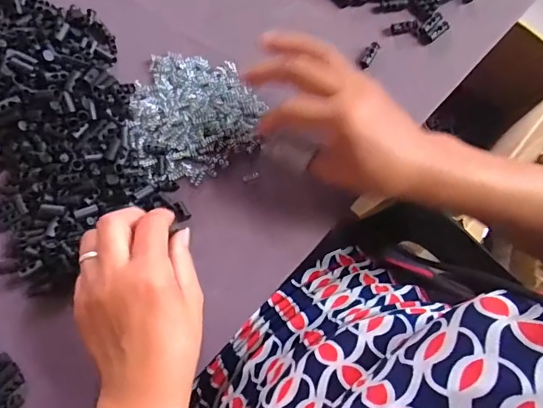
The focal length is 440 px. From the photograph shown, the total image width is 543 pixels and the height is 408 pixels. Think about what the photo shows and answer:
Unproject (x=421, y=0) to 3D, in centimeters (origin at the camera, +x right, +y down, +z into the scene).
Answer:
(14.0, -19.0, 41.5)

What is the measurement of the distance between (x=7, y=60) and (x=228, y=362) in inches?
12.15

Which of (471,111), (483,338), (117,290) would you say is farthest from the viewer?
(471,111)

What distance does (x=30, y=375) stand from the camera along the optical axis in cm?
33.7

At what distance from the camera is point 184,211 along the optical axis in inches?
14.38

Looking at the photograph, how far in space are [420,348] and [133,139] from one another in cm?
27.5

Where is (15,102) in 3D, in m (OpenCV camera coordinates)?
(-0.204, -0.081, 0.353)

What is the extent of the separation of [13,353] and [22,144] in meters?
0.163

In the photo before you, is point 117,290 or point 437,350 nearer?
point 437,350

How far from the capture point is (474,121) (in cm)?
89.4

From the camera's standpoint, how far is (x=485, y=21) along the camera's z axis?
1.366 ft

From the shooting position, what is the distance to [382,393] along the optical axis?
0.234 metres

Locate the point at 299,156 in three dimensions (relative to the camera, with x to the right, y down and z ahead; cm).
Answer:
(2.1, -3.6, 33.0)

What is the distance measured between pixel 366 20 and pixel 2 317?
1.317 ft

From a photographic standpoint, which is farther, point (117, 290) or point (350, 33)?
point (350, 33)

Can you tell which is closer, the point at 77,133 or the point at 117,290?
the point at 117,290

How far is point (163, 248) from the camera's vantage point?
0.957ft

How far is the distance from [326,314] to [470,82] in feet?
2.285

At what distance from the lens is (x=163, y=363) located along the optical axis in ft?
0.924

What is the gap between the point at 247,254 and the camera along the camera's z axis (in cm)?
36.5

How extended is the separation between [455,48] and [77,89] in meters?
0.338

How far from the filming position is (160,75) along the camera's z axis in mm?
390

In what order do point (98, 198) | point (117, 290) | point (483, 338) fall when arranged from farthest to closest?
point (98, 198), point (117, 290), point (483, 338)
